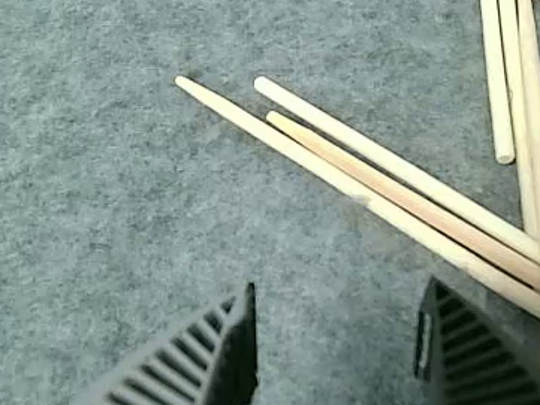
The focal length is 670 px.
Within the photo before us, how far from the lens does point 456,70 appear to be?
8.94 inches

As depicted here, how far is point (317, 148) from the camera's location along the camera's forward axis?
21.9cm

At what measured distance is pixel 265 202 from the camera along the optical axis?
0.705ft

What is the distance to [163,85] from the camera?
24.6cm

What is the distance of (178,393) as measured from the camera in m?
0.098

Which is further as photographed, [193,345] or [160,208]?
[160,208]

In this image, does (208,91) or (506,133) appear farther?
(208,91)

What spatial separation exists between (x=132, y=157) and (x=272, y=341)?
3.27 inches

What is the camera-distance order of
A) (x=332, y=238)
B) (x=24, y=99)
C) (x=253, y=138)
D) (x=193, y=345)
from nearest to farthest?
(x=193, y=345), (x=332, y=238), (x=253, y=138), (x=24, y=99)

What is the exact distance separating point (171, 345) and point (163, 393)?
1.1 centimetres

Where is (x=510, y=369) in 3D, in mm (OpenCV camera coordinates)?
(35, 24, 97)

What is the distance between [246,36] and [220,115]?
3.7 centimetres

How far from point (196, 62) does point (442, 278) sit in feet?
0.395

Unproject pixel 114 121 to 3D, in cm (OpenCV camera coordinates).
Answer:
(-5.5, -2.9, 24.2)

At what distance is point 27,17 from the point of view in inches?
10.92

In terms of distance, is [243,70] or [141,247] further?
[243,70]

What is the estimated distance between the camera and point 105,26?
0.267 meters

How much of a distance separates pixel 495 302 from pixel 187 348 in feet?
0.360

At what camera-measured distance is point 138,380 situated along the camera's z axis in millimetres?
101

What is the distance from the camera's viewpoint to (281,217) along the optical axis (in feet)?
0.693

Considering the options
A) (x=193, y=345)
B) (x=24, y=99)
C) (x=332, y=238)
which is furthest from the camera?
(x=24, y=99)

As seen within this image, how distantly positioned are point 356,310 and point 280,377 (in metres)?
0.028

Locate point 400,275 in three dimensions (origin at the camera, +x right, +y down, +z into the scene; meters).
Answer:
(0.038, 0.021, 0.195)
